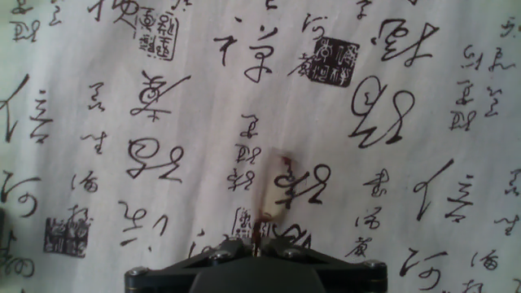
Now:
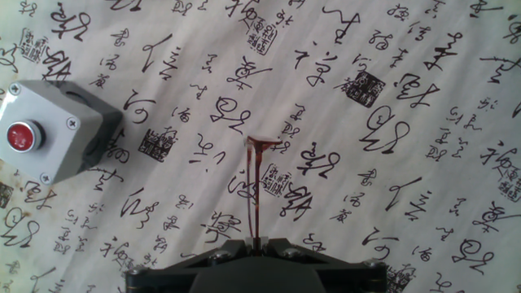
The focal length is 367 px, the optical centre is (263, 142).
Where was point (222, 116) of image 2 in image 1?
[144, 167]
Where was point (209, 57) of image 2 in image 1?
[93, 89]
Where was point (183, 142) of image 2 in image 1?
[102, 221]
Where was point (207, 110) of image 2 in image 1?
[120, 164]
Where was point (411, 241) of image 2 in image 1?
[465, 249]
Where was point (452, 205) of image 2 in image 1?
[506, 183]
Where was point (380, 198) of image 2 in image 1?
[405, 206]
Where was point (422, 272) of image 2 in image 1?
[493, 285]
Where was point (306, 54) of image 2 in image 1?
[232, 40]
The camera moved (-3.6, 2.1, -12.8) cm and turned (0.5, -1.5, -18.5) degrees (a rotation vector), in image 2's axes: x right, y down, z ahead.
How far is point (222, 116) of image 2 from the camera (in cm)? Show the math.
Match in image 1: (144, 167)
Lens distortion: small
Corrected for the turn = (144, 167) rotated by (-0.5, 1.5, 18.5) degrees = (152, 133)
Disparity in x = 152 - 222 = -70 px
Pixels from centre = 152 - 263 = -111 px
Depth = (focal length × move right - pixels from centre × move ahead) / disparity = (367 × (-3.6) - (-111) × (-12.8)) / (-70) = (-1321.2 - 1420.8) / (-70) = -2742 / (-70) = 39.2 cm
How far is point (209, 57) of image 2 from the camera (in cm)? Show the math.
Match in image 1: (93, 89)
Lens distortion: small
Corrected for the turn = (93, 89) rotated by (-0.5, 1.5, 18.5) degrees = (129, 44)
Disparity in x = 129 - 209 = -80 px
Pixels from centre = 129 - 263 = -134 px
Depth = (focal length × move right - pixels from centre × move ahead) / disparity = (367 × (-3.6) - (-134) × (-12.8)) / (-80) = (-1321.2 - 1715.2) / (-80) = -3036.4 / (-80) = 38.0 cm
